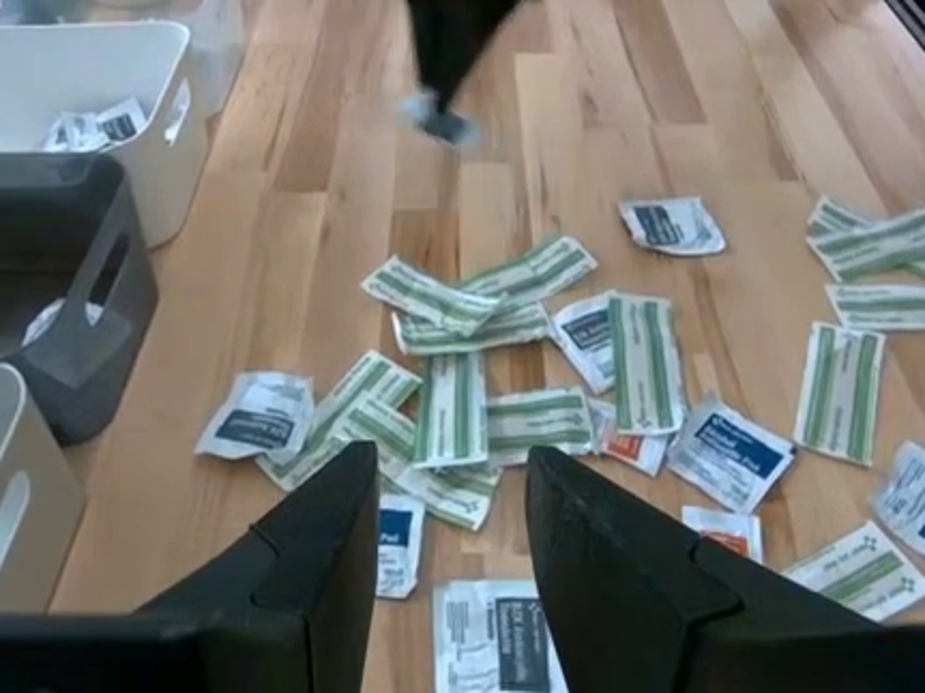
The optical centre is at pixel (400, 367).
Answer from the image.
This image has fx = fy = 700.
Prompt: Estimate where the green-and-white strip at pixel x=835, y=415 is relative to the camera in 3D, returning x, y, z in inches with axes x right, y up, z backward.
Response: (8.4, -0.9, -13.2)

